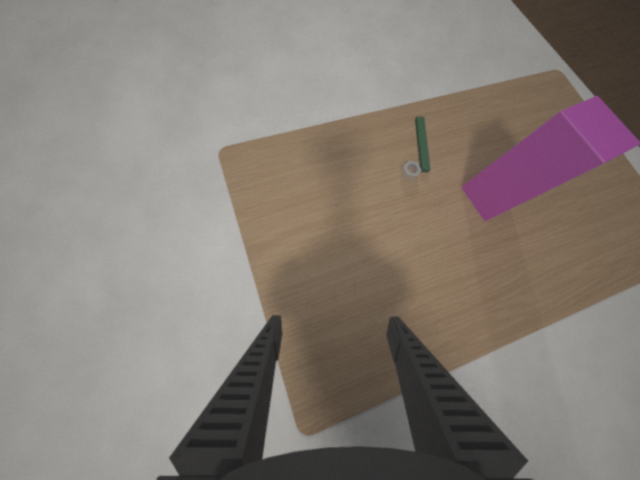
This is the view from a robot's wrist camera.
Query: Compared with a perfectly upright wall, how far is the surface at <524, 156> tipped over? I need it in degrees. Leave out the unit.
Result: 0
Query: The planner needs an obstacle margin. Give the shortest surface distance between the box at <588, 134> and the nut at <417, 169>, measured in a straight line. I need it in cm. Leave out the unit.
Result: 5
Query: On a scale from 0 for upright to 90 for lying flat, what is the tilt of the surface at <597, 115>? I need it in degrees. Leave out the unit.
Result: 90
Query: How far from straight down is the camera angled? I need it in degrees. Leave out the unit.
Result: 17
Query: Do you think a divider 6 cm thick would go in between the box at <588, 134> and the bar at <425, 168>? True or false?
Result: false
